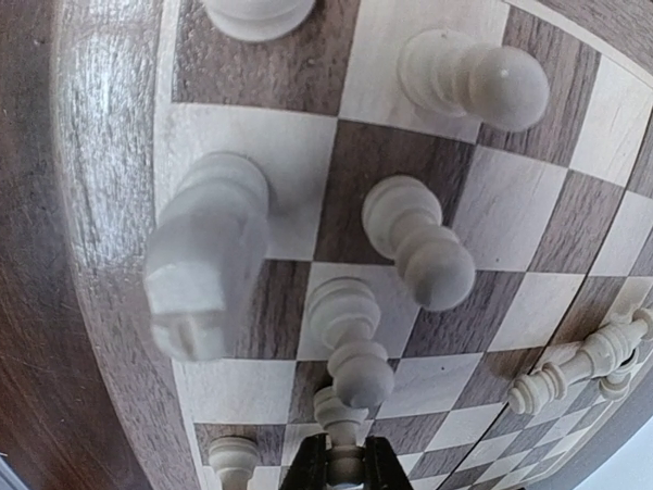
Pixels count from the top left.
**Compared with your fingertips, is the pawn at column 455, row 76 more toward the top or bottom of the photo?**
Top.

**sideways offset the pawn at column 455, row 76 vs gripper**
0.6 in right.

